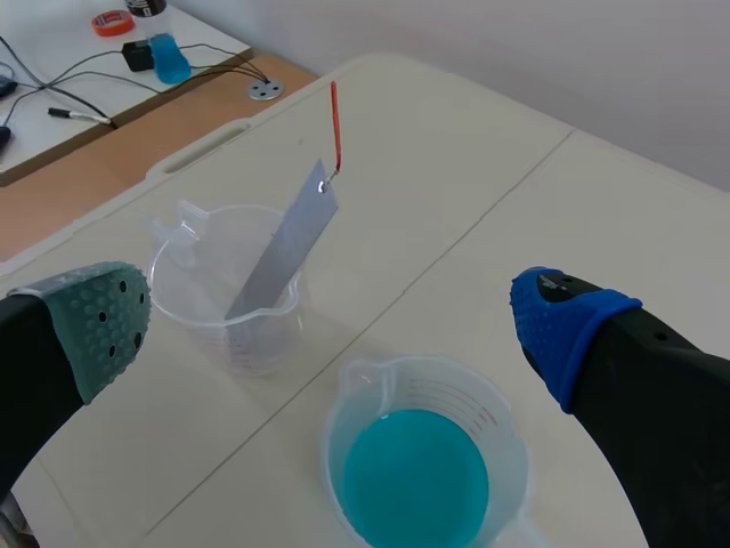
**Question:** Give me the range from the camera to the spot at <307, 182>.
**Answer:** 262 mm

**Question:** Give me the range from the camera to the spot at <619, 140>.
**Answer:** 583 mm

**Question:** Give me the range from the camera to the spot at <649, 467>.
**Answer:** 73 mm

